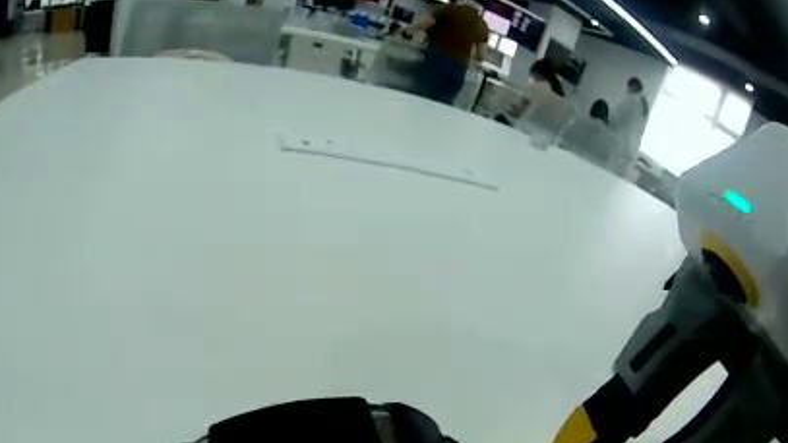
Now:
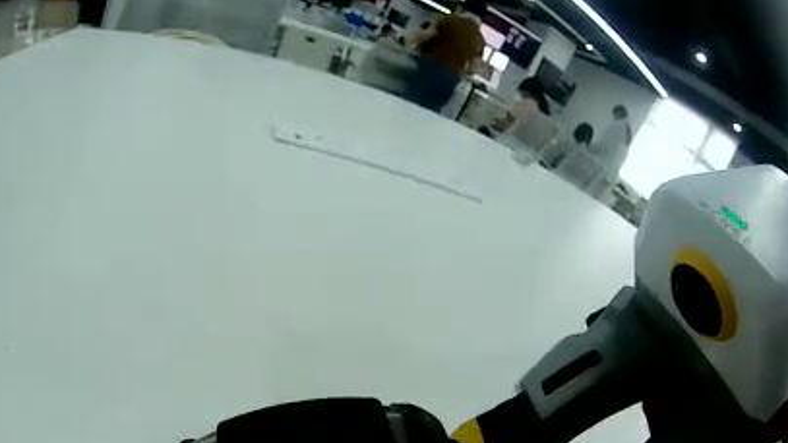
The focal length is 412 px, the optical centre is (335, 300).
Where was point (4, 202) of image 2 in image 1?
[21, 235]
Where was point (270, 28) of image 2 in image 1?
[274, 38]
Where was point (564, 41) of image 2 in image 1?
[569, 19]
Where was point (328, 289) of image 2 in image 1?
[344, 291]
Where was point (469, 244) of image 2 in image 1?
[488, 233]
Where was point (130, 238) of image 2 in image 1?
[145, 259]
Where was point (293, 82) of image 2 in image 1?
[301, 90]
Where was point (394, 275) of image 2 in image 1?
[411, 272]
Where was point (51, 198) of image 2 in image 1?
[66, 227]
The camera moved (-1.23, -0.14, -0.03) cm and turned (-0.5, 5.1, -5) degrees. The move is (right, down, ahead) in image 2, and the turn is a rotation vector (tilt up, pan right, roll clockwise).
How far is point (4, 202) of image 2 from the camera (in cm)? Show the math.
Same point in image 1: (21, 235)
Lens distortion: too large to triangulate
Depth ≈ 20.0 cm
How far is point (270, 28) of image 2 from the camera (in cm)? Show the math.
Same point in image 1: (274, 38)
Lens distortion: too large to triangulate
Depth ≈ 96.5 cm
